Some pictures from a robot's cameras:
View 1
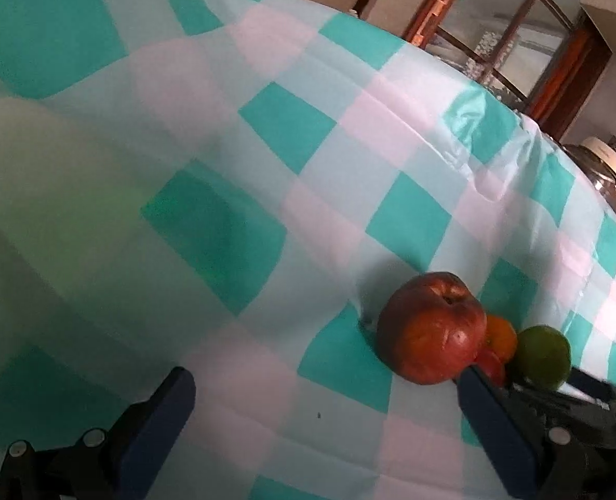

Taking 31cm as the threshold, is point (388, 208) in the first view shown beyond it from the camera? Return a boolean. false
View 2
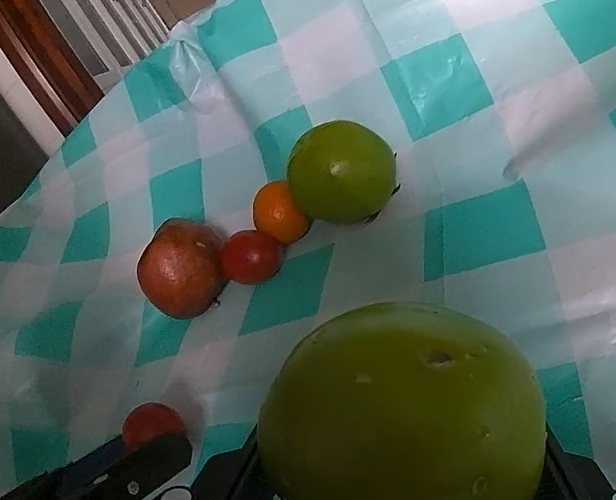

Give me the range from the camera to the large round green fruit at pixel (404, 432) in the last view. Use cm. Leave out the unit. 6.9
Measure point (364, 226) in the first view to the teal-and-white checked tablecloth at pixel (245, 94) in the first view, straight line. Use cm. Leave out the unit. 11.8
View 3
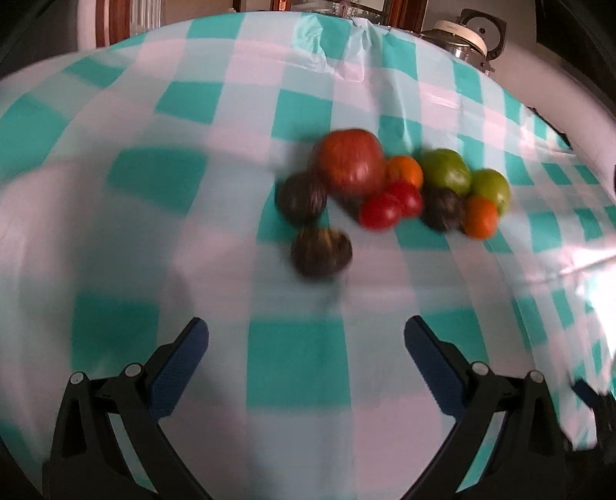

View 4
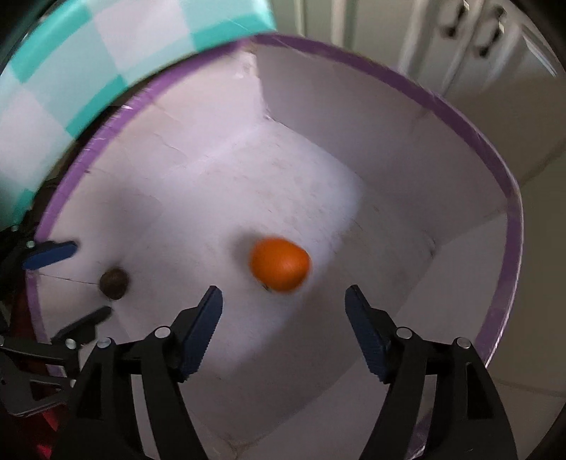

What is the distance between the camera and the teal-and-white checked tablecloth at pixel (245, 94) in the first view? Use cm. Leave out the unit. 18.3
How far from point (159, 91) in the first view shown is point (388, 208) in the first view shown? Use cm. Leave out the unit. 16.5
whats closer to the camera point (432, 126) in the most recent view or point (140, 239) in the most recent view point (432, 126) in the most recent view
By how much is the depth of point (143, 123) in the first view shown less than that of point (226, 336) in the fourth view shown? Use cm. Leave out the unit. 7.0
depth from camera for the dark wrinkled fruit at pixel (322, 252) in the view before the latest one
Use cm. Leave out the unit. 14.7
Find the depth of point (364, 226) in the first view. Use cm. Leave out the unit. 21.5
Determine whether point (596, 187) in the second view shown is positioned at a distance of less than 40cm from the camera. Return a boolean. true
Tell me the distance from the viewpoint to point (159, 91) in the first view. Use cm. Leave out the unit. 11.4
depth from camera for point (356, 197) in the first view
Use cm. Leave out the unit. 21.5
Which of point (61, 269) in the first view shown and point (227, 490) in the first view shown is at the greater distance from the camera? point (227, 490) in the first view shown
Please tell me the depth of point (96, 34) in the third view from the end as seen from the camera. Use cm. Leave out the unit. 159.1
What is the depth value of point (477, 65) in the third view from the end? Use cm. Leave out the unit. 22.7
